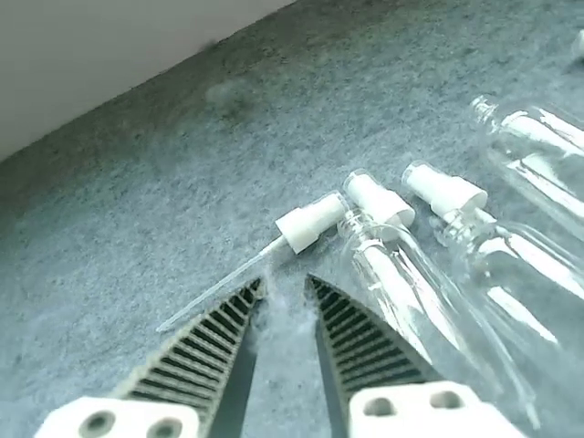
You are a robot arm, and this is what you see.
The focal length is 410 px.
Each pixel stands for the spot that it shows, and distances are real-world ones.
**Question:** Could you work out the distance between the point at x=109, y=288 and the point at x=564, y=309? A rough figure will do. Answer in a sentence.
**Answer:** My estimate is 28 centimeters.

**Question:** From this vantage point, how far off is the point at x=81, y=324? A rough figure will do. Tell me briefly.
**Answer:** 29 centimeters or so.

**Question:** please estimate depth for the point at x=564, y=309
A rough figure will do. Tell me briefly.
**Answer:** Roughly 18 centimeters.

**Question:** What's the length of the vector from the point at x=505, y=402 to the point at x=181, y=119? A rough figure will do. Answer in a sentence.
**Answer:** I'd say 33 centimeters.

